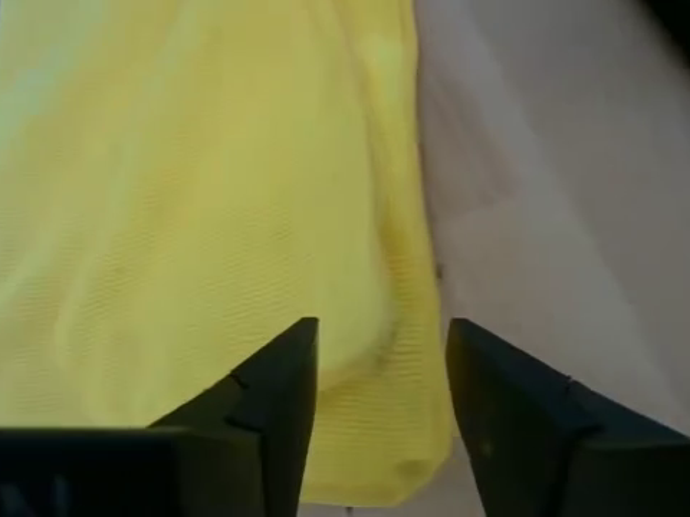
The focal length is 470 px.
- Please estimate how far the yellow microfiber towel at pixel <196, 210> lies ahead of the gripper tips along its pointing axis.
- Approx. 77 mm.
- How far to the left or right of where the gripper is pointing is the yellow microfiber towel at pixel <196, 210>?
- Something like 66 mm left.
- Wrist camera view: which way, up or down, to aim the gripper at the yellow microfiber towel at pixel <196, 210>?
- Move the hand up.
